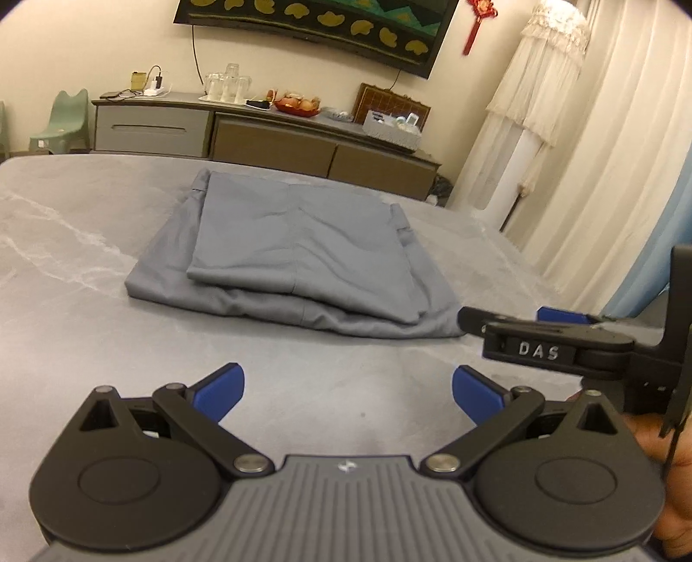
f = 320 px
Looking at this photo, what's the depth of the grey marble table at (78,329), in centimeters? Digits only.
20.1
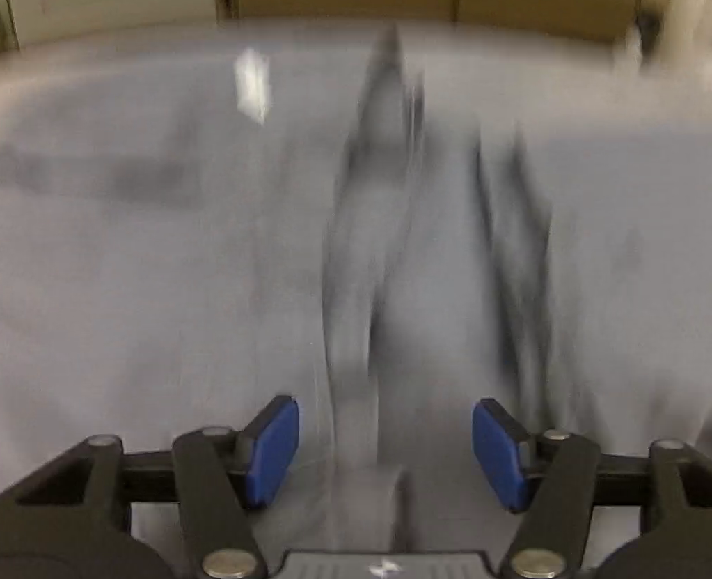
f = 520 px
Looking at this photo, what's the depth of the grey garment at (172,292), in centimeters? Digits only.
18.2
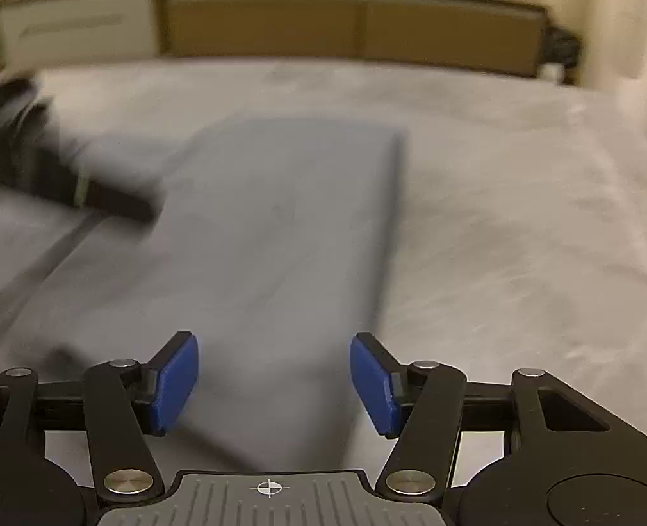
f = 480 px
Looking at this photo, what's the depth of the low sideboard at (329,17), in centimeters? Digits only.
122.4
